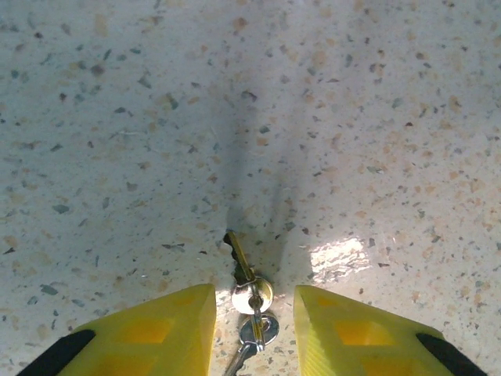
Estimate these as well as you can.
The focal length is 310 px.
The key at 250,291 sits 0.8 centimeters from the gripper's fingertips.
